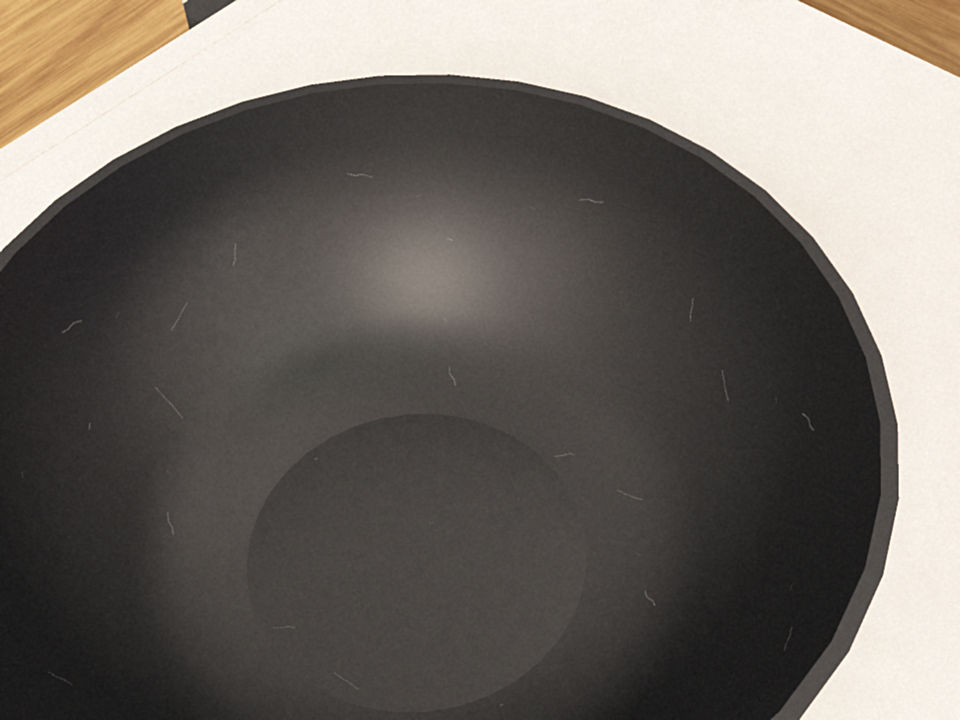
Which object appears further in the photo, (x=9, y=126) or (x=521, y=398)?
(x=9, y=126)

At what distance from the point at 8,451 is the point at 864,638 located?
174mm

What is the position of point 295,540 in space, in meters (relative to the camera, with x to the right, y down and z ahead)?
(-0.039, 0.038, 0.284)

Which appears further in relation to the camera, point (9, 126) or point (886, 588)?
point (9, 126)

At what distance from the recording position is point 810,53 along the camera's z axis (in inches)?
15.15

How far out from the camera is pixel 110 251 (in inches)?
11.04

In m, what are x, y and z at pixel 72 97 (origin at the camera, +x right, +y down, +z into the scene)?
(-0.325, -0.209, 1.062)

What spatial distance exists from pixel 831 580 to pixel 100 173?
165 mm

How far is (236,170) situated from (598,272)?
0.272 ft

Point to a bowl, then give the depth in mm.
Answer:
[432,423], 302 mm

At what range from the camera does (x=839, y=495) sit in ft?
0.784

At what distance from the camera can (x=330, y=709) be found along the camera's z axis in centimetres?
26.0

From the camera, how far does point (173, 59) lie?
389 mm

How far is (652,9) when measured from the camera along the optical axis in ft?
1.309

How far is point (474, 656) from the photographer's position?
0.266 meters

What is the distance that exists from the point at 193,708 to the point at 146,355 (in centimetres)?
7.8

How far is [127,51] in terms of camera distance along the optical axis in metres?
1.085

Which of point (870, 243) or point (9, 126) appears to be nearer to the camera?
point (870, 243)
